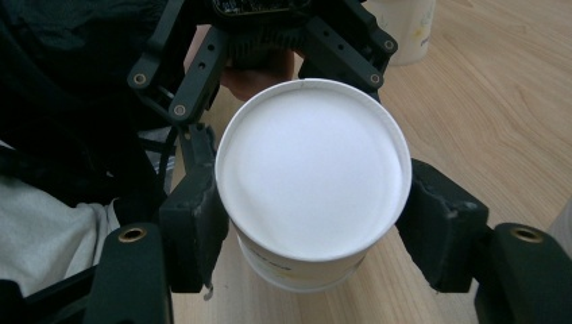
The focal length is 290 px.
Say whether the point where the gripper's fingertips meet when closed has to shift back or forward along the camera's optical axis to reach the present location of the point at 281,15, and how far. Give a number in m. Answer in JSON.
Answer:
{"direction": "forward", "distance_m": 0.033}

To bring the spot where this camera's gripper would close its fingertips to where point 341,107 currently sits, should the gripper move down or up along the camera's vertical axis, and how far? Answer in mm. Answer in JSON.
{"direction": "up", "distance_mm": 23}

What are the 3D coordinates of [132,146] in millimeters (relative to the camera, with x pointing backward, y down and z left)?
(-447, -23, 234)

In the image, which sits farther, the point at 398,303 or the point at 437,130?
the point at 437,130

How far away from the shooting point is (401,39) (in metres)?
0.31

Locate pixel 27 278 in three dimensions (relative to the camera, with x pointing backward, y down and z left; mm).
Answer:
(-232, 93, 205)

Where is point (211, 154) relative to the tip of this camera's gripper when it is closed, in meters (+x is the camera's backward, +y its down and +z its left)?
(-0.012, -0.010, 0.040)

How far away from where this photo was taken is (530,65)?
0.27 meters

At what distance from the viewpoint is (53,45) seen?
0.25m

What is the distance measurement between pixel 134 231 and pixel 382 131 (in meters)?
0.07

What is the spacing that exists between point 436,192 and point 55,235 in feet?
1.07

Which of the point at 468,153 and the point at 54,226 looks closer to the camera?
the point at 468,153

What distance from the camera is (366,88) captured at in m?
0.15

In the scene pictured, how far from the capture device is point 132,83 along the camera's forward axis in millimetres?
132

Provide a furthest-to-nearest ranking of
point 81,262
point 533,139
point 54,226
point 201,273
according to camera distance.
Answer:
1. point 54,226
2. point 81,262
3. point 533,139
4. point 201,273

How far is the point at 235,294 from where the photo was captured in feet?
0.72

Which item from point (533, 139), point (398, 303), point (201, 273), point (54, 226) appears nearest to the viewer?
point (201, 273)

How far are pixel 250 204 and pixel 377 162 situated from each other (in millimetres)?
38

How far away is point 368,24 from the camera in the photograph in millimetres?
151

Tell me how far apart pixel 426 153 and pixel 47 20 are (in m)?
0.34

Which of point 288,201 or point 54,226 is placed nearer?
point 288,201

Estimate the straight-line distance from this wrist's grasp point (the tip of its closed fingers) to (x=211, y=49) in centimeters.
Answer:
8.2

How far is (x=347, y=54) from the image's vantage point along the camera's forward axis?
0.15 m

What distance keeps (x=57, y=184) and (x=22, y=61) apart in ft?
0.46

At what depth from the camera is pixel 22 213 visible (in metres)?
0.27

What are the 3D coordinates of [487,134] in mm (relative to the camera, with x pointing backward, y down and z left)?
(-240, -23, -166)

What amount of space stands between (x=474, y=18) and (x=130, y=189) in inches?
19.00
